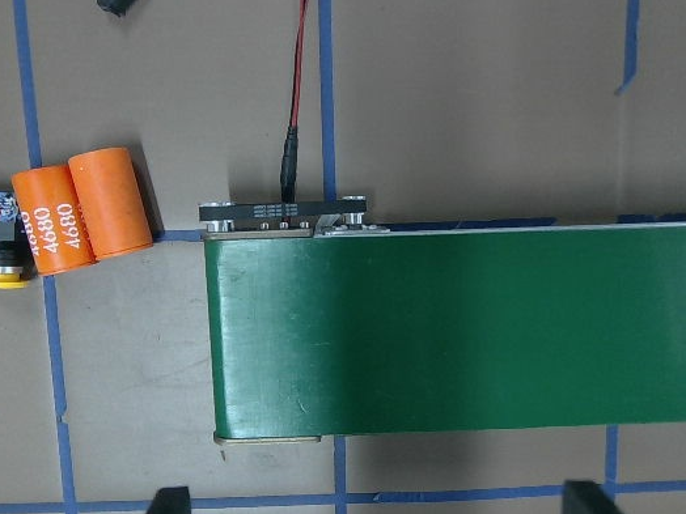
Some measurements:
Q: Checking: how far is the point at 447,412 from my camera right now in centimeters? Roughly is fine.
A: 45
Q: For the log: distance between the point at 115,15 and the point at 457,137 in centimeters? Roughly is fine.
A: 29
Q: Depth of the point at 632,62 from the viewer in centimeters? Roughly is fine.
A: 50
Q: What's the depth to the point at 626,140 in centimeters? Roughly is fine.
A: 51
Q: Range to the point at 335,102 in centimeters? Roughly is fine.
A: 50
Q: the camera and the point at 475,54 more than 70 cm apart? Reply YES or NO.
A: NO.
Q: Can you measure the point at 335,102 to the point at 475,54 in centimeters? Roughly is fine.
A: 12
